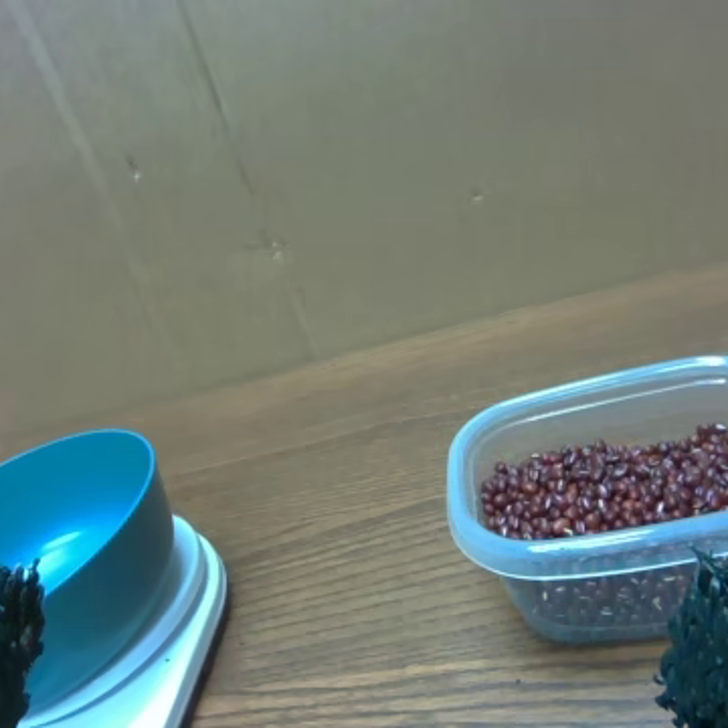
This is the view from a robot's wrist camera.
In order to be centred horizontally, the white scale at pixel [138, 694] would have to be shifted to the right.
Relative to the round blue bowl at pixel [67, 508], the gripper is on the right.
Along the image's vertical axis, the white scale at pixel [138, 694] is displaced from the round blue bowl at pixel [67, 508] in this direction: down.
